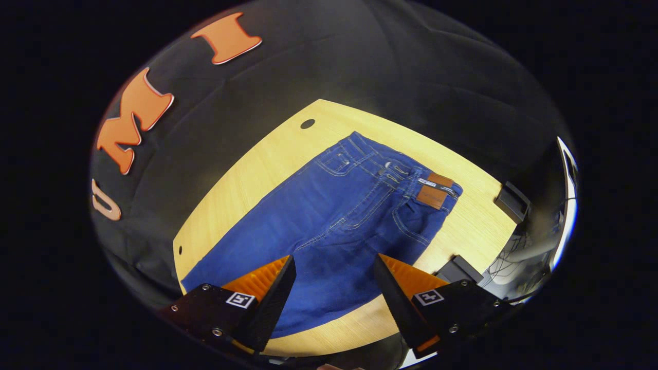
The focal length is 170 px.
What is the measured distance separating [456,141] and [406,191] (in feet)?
2.403

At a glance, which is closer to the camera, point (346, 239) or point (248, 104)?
point (346, 239)

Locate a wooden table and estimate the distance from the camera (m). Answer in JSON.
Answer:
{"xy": [267, 159], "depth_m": 0.470}

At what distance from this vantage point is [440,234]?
0.200 metres

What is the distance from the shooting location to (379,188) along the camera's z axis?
26.1 centimetres

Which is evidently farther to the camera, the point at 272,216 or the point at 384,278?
the point at 272,216

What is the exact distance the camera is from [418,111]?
612 millimetres

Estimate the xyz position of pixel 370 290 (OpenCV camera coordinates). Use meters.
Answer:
(0.055, 0.158, 0.181)

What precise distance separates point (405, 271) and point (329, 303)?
0.526 feet

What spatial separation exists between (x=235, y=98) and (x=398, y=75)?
2.069ft

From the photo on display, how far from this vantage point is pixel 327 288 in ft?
0.665

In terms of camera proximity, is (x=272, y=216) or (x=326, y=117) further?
(x=326, y=117)

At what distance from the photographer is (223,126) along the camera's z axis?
423 mm

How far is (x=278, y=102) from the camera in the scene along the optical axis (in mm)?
482

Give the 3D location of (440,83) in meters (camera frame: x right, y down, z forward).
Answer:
(0.455, -0.496, 0.423)

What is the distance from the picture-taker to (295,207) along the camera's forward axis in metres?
0.321

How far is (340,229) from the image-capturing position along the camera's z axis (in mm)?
254

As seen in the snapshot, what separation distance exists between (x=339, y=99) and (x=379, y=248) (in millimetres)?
675
